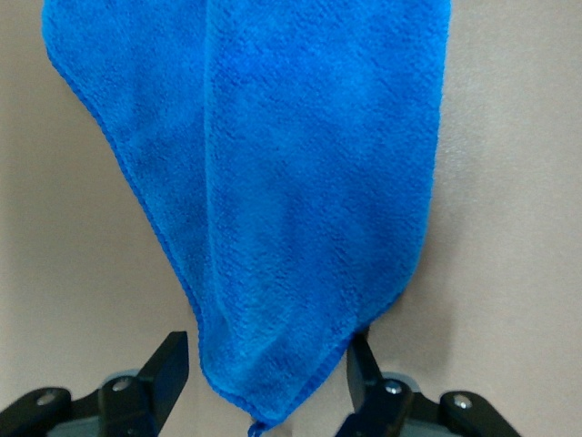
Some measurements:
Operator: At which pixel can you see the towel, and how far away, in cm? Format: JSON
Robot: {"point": [273, 182], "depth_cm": 13.2}
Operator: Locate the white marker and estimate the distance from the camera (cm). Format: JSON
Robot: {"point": null, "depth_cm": null}
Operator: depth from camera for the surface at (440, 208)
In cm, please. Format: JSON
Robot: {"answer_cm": 13.8}
